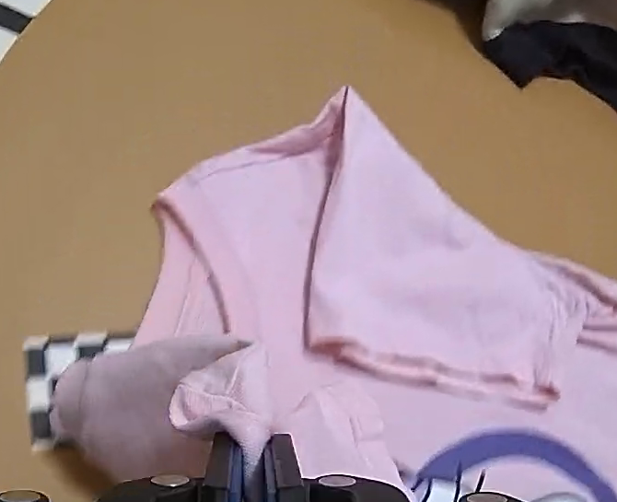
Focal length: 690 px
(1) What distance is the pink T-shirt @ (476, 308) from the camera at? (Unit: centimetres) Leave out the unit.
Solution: 35.7
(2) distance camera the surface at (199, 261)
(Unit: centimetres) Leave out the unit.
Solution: 32.3
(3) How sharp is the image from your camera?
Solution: It is somewhat soft and lacks fine detail.
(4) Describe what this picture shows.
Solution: A gripper at the bottom edge pinches the fabric of a pink T-shirt lying on a brown surface, with a black-and-white checkered piece partly under the shirt and some dark and pale material in the top right corner.
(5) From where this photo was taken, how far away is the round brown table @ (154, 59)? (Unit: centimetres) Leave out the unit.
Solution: 37.7
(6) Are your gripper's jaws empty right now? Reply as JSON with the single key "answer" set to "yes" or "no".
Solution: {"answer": "no"}
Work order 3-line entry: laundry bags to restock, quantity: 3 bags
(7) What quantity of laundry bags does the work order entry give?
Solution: The entry gives a quantity of 3 bags.
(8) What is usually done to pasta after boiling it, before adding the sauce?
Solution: Draining it
